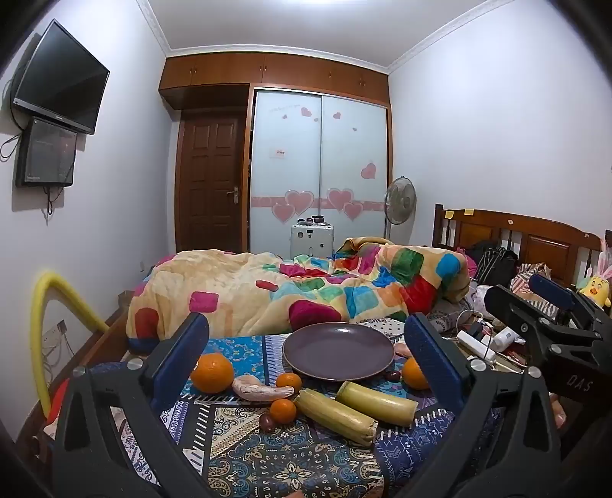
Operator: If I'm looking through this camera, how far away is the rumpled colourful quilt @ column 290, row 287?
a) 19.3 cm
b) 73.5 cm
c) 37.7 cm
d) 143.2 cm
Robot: b) 73.5 cm
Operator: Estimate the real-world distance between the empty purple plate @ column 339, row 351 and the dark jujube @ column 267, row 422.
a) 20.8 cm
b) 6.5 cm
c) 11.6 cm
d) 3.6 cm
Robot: a) 20.8 cm
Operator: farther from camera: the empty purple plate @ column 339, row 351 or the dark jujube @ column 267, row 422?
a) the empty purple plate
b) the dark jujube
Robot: a) the empty purple plate
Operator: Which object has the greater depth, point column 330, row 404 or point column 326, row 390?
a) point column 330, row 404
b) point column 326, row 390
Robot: b) point column 326, row 390
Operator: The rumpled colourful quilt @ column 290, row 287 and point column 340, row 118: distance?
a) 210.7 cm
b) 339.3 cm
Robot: a) 210.7 cm
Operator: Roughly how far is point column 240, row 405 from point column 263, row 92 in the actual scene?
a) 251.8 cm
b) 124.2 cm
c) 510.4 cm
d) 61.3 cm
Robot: a) 251.8 cm
